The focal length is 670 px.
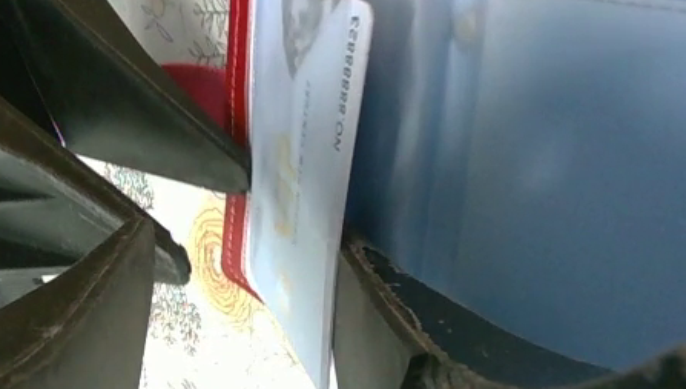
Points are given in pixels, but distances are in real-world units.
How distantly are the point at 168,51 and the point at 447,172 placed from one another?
11.9 centimetres

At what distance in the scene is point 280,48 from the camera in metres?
0.149

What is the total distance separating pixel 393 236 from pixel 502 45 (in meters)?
0.043

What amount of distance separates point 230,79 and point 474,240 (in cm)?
8.5

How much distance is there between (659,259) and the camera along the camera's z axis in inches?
4.13

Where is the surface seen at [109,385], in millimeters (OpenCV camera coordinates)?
(-35, 28, 96)

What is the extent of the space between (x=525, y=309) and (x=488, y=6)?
0.053 m

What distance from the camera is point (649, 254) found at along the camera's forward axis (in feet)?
0.347

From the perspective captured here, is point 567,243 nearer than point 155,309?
Yes

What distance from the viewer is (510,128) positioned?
119mm

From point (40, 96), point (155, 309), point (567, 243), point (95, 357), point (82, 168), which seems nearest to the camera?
point (95, 357)

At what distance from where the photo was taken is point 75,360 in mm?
78

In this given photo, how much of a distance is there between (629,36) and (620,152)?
0.017 meters

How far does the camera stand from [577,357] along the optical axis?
0.117 meters

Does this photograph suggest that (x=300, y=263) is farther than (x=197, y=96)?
No

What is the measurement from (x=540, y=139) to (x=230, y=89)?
0.093 meters

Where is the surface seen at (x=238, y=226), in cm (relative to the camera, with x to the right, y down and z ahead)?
(-3.1, 0.9, 19.4)

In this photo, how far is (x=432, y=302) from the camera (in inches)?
3.85

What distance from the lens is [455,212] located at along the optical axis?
13.0 centimetres

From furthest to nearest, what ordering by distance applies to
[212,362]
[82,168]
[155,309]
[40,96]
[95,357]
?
[155,309] > [212,362] > [40,96] > [82,168] > [95,357]

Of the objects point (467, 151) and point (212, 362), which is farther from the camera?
point (212, 362)

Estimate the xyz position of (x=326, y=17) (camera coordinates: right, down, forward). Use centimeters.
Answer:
(-0.4, -3.6, 13.3)

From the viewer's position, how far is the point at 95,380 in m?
0.087
